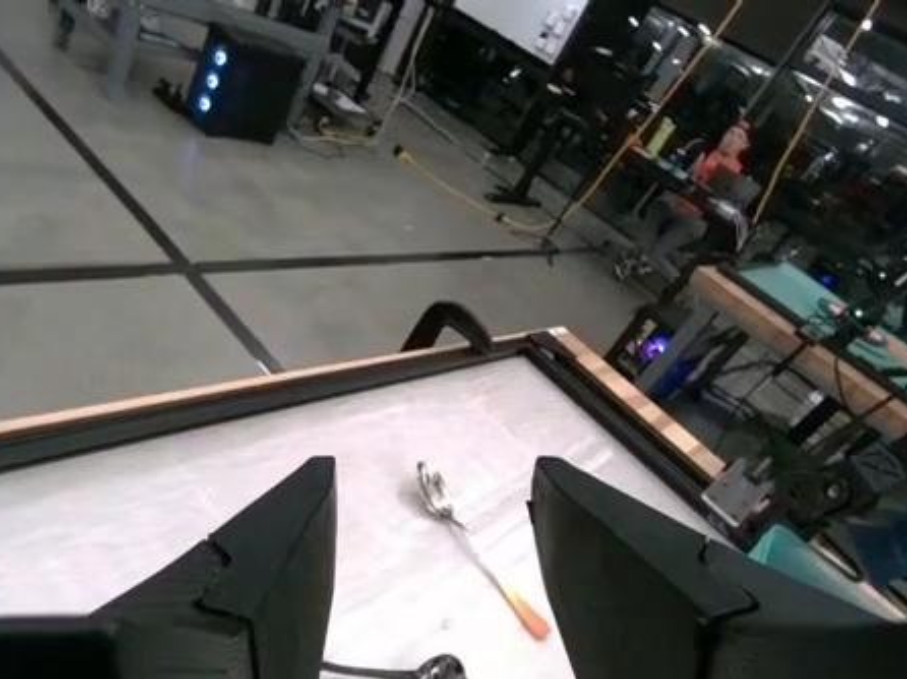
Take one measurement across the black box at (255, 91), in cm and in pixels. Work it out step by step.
Actual span ~ 50.8 cm
Opposite edges: (196, 73), (291, 103)
Span in pixels = sqrt((291 - 196)**2 + (103 - 73)**2) = 100 px
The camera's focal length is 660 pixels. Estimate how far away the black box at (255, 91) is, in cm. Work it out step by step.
Depth = focal length * actual span / span in pixels = 660 * 50.8 / 100 = 335.3 cm
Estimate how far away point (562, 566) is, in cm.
9.1
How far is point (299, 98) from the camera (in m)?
3.667
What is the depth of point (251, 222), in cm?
284.6
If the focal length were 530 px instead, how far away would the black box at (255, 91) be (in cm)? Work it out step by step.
Depth = focal length * actual span / span in pixels = 530 * 50.8 / 100 = 269.2 cm
